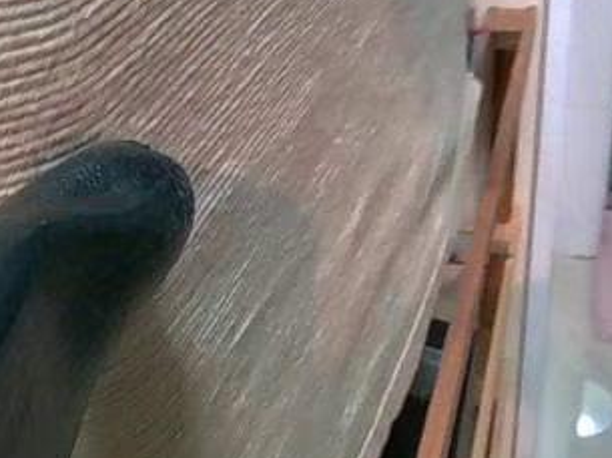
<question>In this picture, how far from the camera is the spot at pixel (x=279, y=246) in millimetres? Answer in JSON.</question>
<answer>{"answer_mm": 170}</answer>
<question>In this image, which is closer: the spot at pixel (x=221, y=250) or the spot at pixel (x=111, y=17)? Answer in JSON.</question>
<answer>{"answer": "spot at pixel (x=111, y=17)"}</answer>
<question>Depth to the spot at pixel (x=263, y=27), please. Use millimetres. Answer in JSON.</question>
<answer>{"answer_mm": 144}</answer>
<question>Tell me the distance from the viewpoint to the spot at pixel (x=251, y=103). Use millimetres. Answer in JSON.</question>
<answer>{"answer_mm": 144}</answer>
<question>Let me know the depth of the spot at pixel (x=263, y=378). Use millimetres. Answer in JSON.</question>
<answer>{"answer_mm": 173}</answer>
